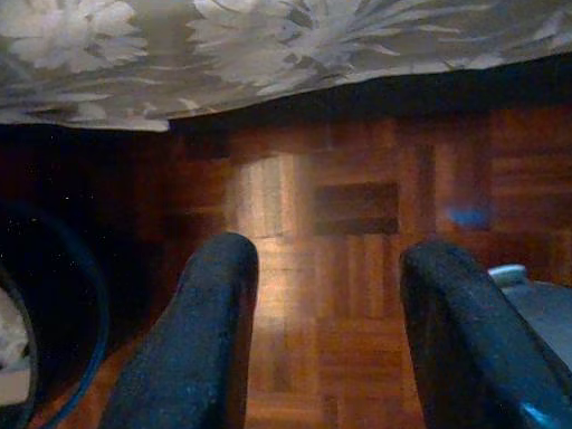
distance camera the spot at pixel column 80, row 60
13.2 inches.
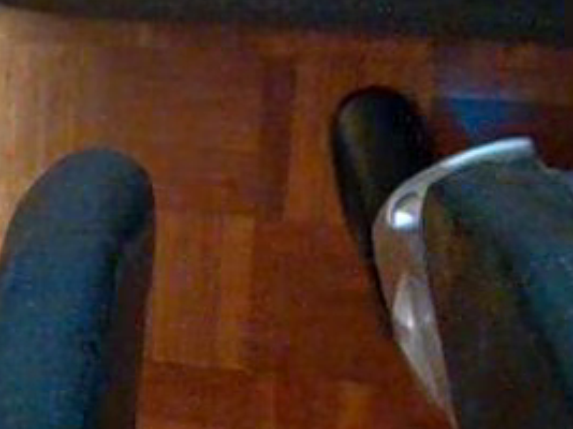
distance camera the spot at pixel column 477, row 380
3.5 inches.
